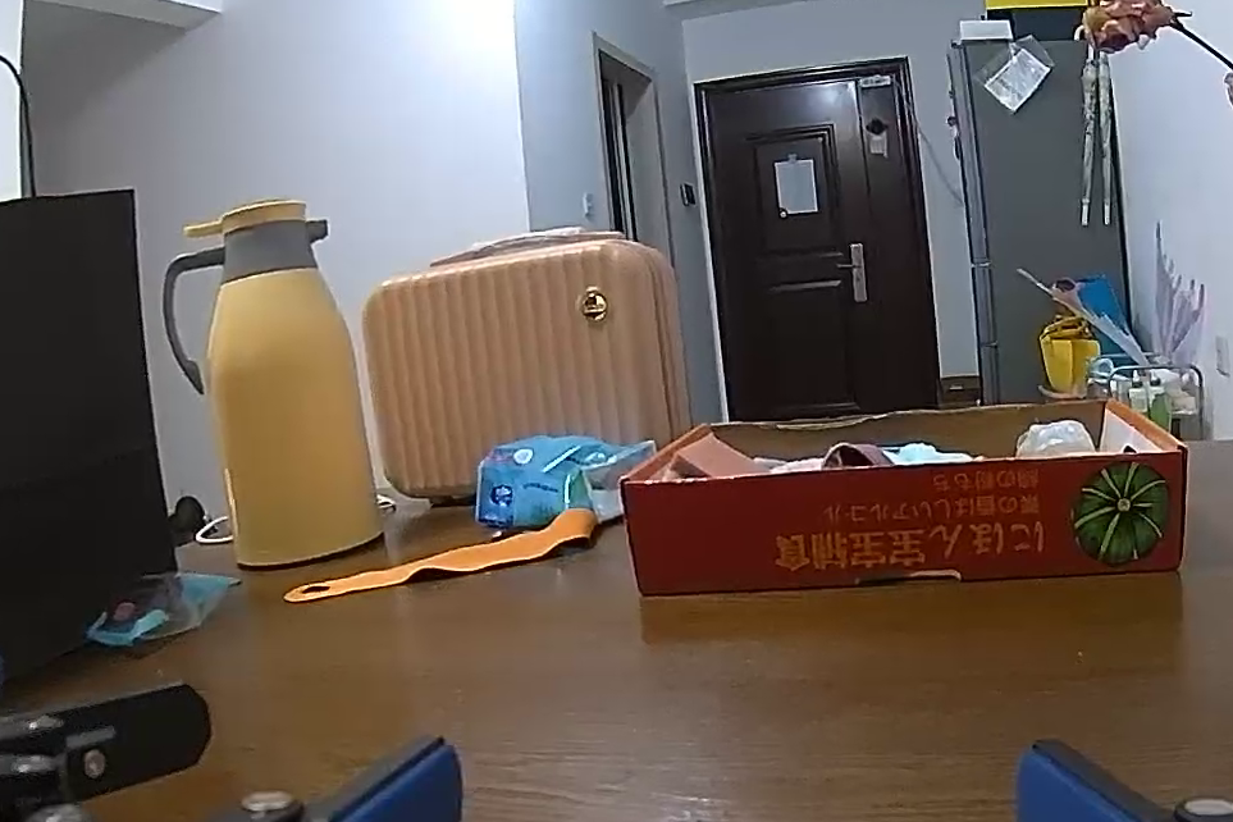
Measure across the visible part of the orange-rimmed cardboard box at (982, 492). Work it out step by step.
True span ≈ 31.8 cm
Edge pixels: (625, 510), (1184, 483)
Span in pixels = √((1184 - 625)² + (510 - 483)²) = 560 px
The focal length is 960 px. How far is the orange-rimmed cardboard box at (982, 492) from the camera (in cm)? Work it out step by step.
Depth = focal length · true span / span in pixels = 960 · 31.8 / 560 = 54.5 cm
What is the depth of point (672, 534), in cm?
54.9
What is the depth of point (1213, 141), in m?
1.811
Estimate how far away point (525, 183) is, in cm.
294.9
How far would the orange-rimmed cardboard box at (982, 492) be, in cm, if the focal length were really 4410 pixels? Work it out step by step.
Depth = focal length · true span / span in pixels = 4410 · 31.8 / 560 = 250.4 cm
